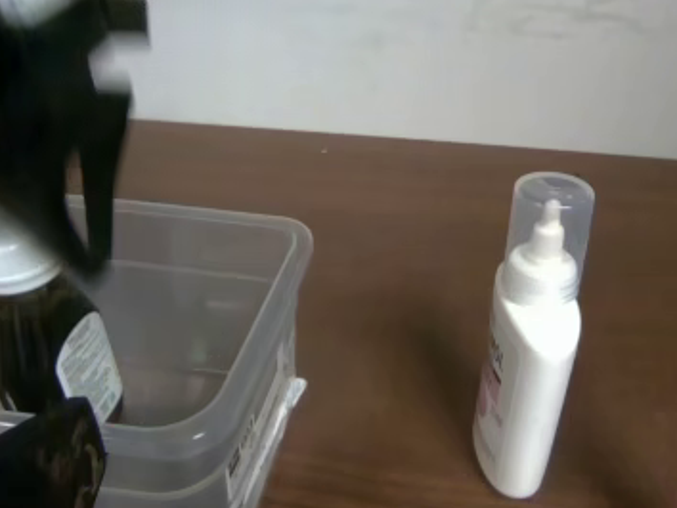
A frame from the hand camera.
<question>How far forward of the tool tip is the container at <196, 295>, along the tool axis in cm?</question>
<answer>19.1 centimeters</answer>
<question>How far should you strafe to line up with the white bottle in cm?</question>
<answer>right by 5.0 centimeters</answer>
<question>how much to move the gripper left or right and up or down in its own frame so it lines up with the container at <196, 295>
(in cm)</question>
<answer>left by 10.3 centimeters, then down by 9.9 centimeters</answer>
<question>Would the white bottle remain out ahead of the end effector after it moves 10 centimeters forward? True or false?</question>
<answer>true</answer>
